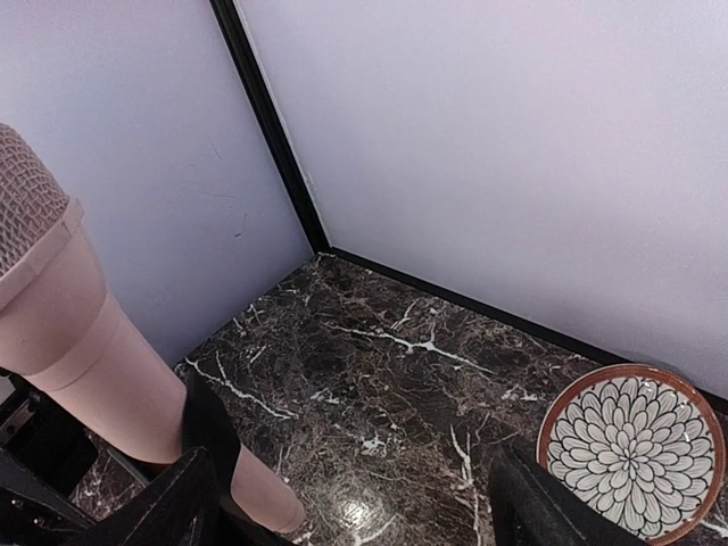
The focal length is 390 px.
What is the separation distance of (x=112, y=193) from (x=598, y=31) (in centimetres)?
67.9

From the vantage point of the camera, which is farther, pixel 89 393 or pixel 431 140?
pixel 431 140

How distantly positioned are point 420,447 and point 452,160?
342 mm

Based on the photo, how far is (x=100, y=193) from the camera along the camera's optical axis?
0.534 meters

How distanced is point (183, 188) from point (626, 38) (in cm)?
66.3

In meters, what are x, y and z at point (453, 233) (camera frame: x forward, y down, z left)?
(0.535, -0.056, -0.140)

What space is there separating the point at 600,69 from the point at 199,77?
60.7cm

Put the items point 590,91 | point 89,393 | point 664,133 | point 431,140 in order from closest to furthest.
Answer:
point 89,393
point 664,133
point 590,91
point 431,140

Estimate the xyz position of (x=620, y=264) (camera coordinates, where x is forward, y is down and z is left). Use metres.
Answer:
(0.353, -0.010, -0.288)

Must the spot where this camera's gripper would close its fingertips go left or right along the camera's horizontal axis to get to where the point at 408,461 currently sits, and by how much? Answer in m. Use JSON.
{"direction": "right", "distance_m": 0.061}

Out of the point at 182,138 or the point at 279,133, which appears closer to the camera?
the point at 182,138

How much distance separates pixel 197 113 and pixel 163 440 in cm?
63.6

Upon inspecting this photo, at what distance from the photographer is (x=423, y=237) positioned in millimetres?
590

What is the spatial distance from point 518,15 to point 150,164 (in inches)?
22.75

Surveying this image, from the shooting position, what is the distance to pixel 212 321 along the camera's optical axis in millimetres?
738

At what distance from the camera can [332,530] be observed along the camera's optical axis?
35.3 centimetres

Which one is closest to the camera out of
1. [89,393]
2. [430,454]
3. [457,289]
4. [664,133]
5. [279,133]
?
[89,393]

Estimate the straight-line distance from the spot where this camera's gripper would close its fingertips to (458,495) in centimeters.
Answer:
32.6

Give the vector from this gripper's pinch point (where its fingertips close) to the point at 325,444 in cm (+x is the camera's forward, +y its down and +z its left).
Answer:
(35.2, 15.6, 3.4)

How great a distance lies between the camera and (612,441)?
1.043 feet

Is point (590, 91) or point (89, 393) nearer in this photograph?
point (89, 393)

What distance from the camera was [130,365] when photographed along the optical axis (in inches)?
3.94

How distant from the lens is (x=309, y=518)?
37.1cm

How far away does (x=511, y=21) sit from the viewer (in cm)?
28.9

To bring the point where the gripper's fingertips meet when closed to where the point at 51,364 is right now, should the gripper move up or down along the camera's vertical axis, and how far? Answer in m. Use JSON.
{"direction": "up", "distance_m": 0.029}

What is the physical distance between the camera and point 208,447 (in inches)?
4.82

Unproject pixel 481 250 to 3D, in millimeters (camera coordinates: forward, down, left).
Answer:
(509, -31, -174)
